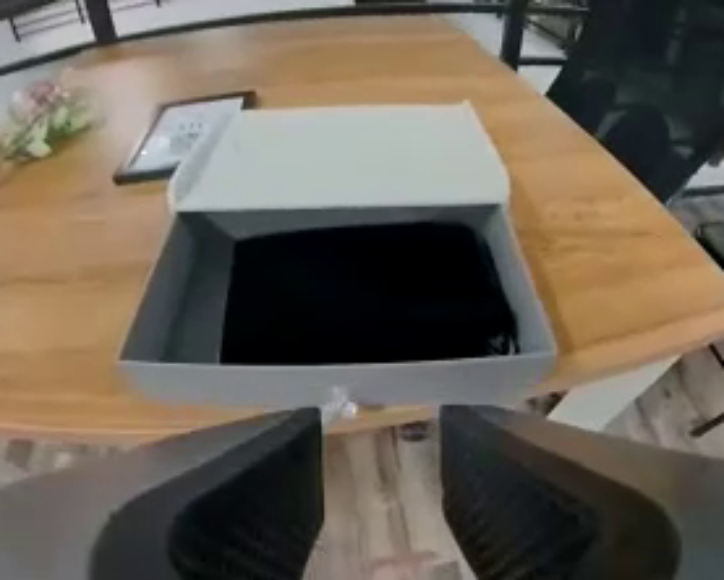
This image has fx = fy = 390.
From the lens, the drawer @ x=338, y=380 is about 20.4 centimetres away.
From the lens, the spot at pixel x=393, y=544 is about 76.0 centimetres away.
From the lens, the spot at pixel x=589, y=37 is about 62.5 centimetres away.
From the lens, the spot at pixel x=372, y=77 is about 57.1 centimetres away.
